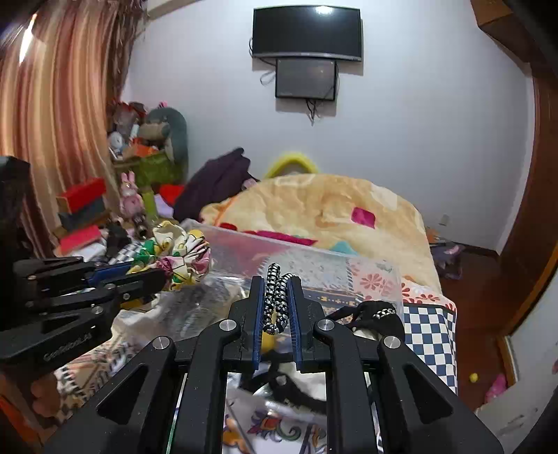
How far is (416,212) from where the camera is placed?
2.263ft

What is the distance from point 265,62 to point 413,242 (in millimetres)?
1428

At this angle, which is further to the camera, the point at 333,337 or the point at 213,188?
the point at 213,188

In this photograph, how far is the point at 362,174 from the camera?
1.402 metres

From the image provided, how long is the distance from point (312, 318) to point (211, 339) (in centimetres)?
4.1

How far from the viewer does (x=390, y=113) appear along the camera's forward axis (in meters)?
1.123

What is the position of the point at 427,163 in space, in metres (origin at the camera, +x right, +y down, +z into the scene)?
(1.109, -0.491, 1.202)

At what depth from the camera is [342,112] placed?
48.33 inches

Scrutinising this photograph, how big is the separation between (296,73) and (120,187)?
1571 millimetres

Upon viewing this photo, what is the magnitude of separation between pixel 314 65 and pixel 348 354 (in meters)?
1.485

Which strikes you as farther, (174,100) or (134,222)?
(174,100)

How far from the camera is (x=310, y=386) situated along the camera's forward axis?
0.392 ft

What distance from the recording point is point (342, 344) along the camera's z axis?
0.065 metres

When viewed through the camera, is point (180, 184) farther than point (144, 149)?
Yes

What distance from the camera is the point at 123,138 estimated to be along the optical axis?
141.4 centimetres

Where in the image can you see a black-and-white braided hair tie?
(275,297)

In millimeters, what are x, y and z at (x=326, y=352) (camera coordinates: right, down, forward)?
(19, 43, 67)

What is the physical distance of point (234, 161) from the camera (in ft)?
3.067
